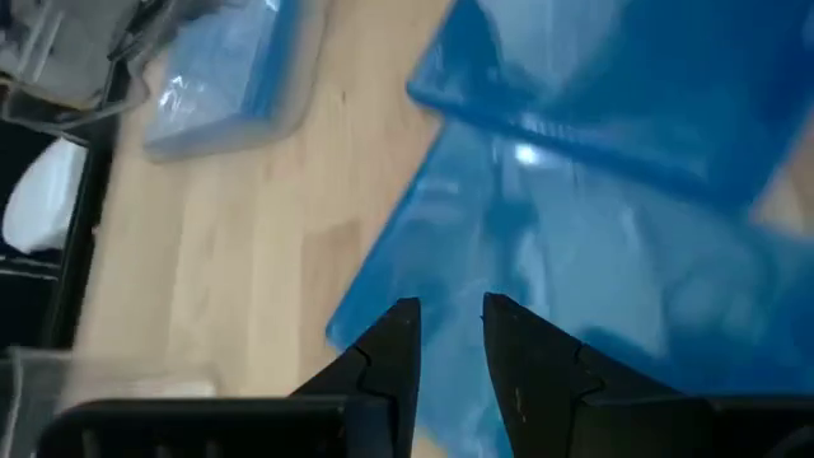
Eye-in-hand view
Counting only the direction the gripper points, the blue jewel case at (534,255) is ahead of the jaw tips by 6.4 centimetres.
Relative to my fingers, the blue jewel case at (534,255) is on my right.
